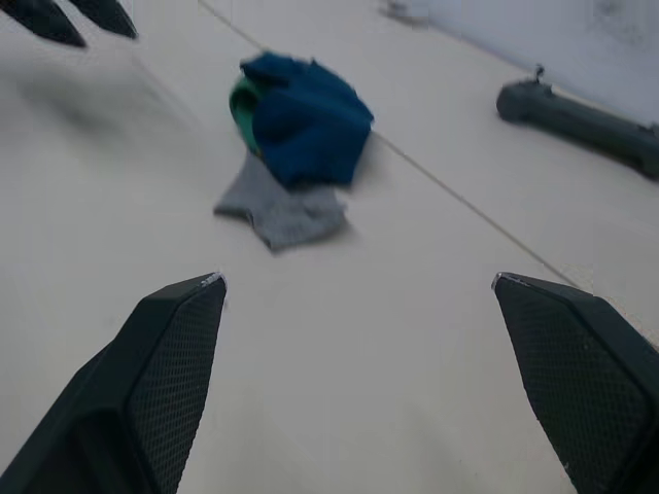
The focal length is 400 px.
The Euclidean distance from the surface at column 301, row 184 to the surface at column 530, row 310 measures 24.8 centimetres.
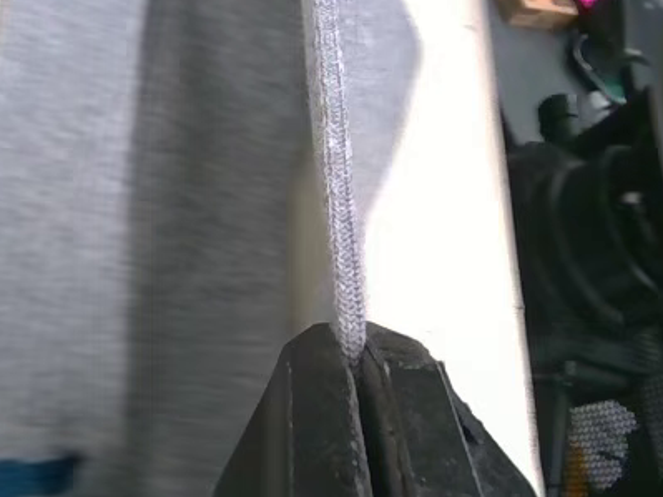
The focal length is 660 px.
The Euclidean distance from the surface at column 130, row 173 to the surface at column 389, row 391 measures 9.8 centimetres.
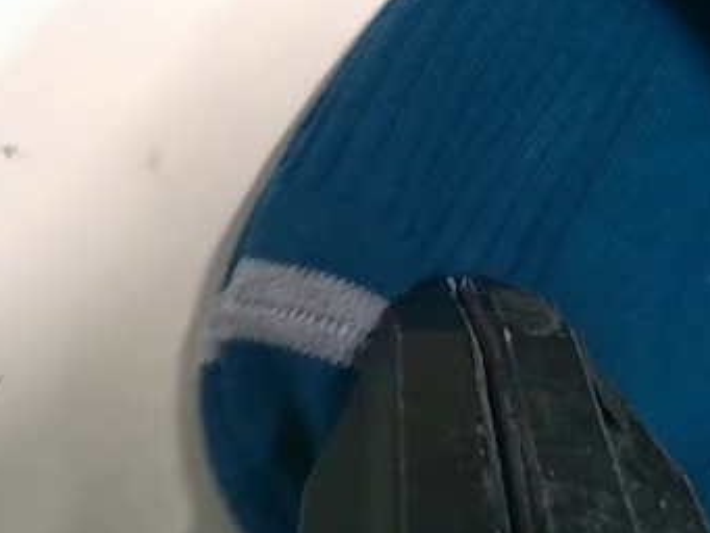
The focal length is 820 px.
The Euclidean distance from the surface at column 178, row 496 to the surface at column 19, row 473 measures 1.7 centimetres.
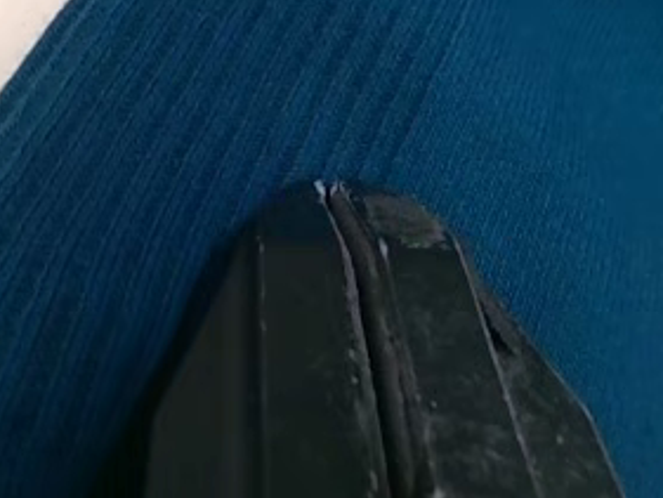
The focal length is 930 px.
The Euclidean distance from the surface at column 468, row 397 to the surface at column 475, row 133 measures 4.6 centimetres.
